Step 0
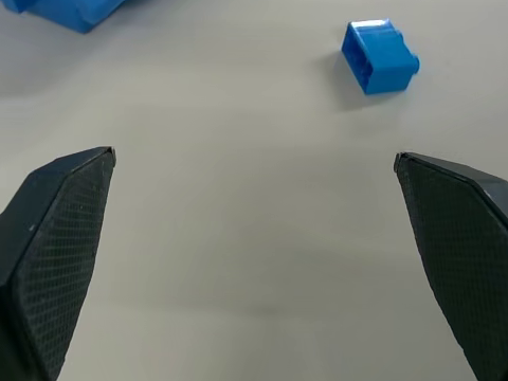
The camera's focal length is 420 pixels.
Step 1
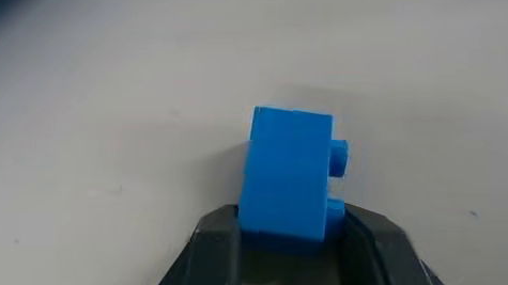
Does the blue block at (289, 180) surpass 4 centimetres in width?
No.

